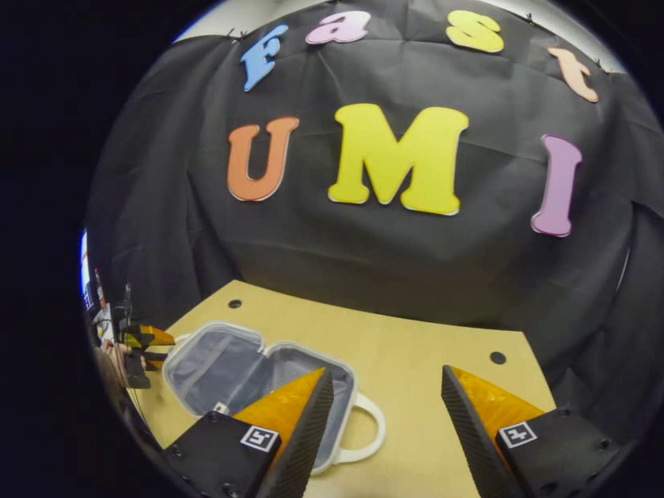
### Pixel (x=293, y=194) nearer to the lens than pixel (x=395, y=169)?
No.

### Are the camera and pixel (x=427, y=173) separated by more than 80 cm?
No.

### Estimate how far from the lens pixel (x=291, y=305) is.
84.3 cm.

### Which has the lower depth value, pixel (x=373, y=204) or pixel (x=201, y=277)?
Pixel (x=373, y=204).

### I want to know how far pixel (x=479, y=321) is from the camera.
70.7 cm.

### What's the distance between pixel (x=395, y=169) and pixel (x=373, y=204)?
12.5 cm.

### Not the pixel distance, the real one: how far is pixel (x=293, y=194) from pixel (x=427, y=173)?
40.1 cm.

